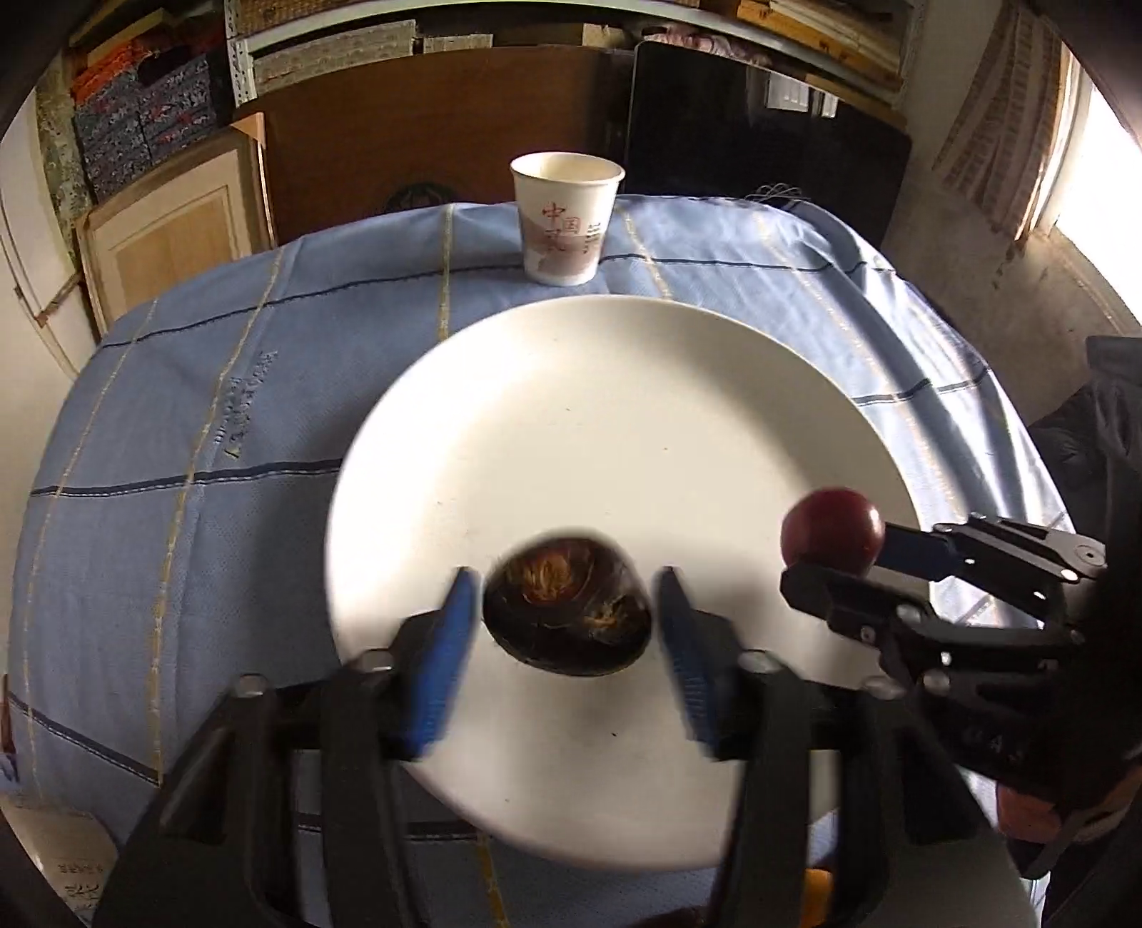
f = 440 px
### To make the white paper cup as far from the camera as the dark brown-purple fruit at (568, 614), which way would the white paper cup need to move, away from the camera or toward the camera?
Toward the camera.

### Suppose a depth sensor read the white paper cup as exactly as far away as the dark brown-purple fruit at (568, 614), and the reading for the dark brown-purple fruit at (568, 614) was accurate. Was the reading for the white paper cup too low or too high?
Too low.

